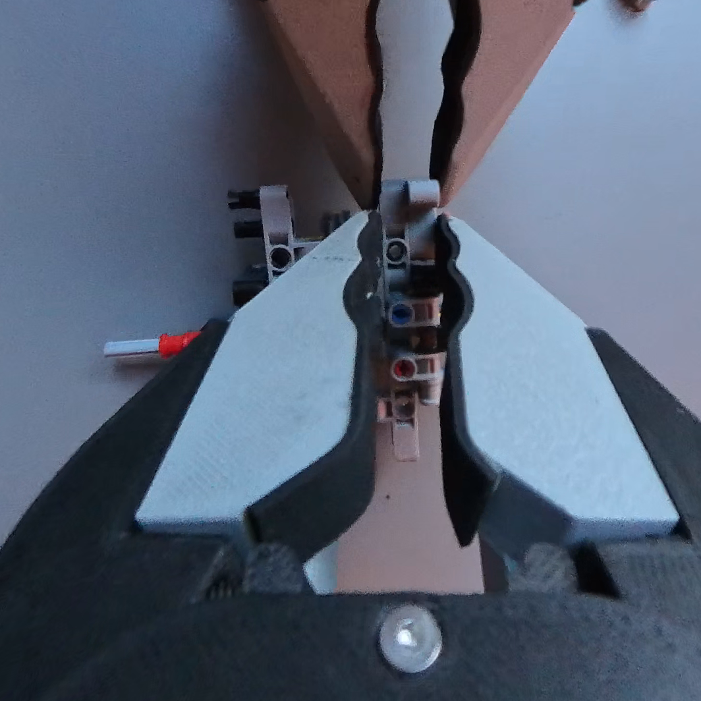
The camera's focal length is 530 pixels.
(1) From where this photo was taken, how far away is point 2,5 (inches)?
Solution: 5.8
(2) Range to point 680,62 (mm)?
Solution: 171
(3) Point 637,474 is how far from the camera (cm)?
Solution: 6.9
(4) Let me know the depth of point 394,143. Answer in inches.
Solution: 6.6
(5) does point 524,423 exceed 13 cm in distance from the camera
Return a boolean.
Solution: False
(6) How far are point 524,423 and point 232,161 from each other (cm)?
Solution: 12.7
